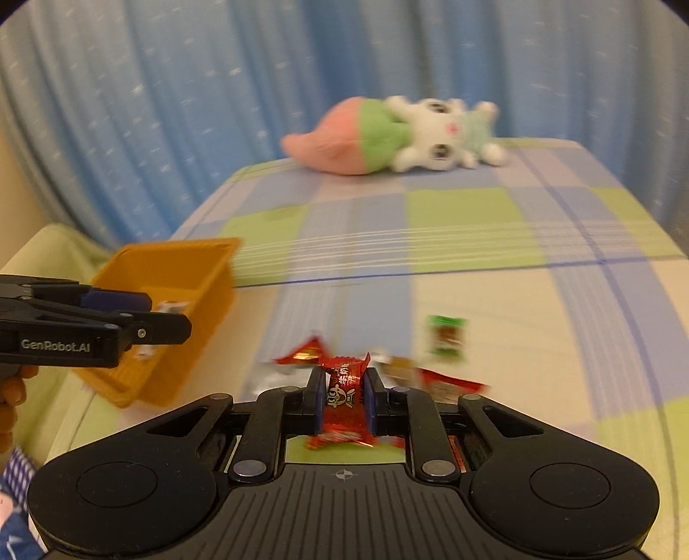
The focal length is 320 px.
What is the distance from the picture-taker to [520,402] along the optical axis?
8.03 inches

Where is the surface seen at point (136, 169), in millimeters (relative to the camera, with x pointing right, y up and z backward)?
(-697, 433, -856)

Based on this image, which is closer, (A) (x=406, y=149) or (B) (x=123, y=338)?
(B) (x=123, y=338)

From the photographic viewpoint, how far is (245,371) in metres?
0.286

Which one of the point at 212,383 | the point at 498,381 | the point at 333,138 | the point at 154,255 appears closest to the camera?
the point at 498,381

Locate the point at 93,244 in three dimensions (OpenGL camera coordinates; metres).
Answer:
(-0.999, 0.213, -0.987)

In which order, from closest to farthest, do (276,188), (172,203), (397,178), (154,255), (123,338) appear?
(123,338), (154,255), (397,178), (276,188), (172,203)

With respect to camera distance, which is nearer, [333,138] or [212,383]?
[212,383]

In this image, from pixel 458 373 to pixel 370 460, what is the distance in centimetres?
9.5

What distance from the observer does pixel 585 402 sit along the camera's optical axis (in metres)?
0.185

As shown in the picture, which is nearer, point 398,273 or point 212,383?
point 212,383

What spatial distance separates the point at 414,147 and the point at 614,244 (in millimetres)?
323

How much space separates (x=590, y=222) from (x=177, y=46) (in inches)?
36.13

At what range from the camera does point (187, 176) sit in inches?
32.27

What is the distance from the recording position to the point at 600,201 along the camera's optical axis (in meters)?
0.337

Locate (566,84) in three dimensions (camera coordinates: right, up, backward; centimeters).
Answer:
(47.4, 45.5, -44.4)

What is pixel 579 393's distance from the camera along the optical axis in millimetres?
191

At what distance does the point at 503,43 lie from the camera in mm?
445

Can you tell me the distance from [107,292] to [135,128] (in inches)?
31.75

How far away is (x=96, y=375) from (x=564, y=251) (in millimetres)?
500

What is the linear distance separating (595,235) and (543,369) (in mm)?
214

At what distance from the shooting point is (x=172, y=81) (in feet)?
1.979

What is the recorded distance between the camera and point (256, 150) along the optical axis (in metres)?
0.733
